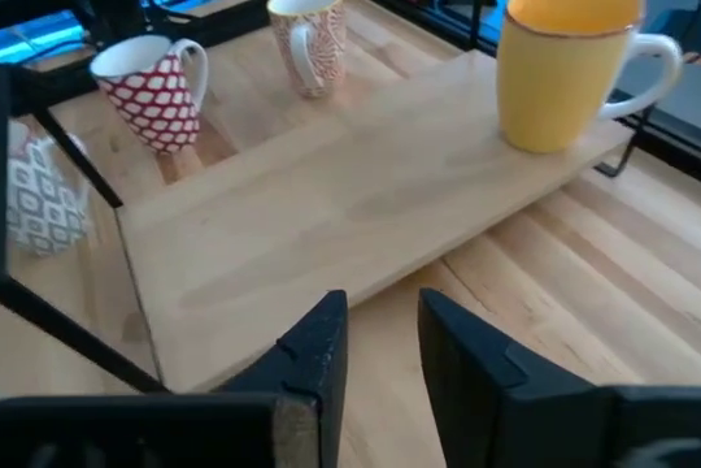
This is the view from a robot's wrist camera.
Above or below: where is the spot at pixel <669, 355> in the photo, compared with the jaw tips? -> below
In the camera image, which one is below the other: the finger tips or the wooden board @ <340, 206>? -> the finger tips
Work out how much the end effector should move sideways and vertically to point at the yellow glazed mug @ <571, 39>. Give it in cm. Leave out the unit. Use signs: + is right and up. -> [13.0, 7.8]
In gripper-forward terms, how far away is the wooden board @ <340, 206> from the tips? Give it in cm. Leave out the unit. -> 22.8
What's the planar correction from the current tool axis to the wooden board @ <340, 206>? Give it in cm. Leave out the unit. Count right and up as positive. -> [-1.3, -4.1]
